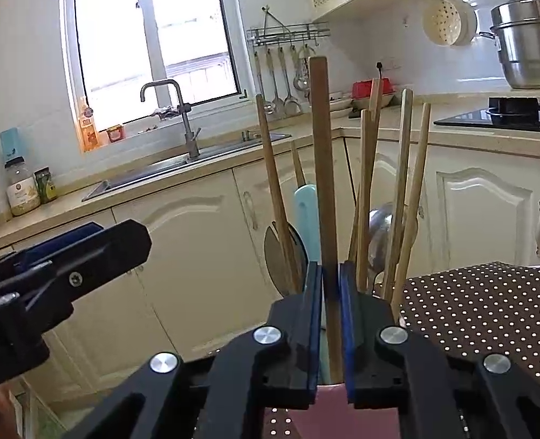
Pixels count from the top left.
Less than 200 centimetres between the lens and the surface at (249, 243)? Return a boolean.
true
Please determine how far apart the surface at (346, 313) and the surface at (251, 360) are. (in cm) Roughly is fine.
about 3 centimetres
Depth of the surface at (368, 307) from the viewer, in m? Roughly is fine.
about 0.09 metres
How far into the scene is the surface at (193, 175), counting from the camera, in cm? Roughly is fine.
about 102 centimetres
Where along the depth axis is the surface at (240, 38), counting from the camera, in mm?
about 1484 millimetres
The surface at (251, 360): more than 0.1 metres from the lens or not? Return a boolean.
false
